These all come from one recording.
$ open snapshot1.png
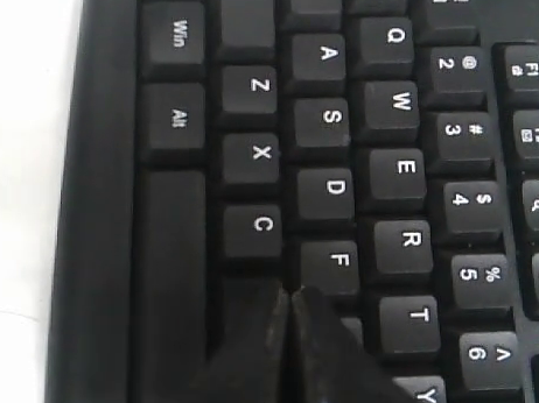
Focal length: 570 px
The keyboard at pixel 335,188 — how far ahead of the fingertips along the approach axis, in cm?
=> Around 3.7 centimetres.
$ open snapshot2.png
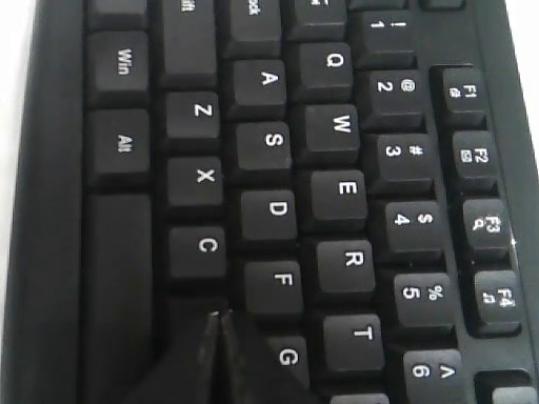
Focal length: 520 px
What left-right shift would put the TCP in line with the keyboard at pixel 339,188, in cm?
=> Right by 3.2 centimetres.
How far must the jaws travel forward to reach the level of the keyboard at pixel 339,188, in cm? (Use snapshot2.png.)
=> Around 3.0 centimetres.
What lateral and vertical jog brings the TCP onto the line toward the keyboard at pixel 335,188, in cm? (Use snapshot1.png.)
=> Right by 1.3 centimetres, then up by 2.5 centimetres.
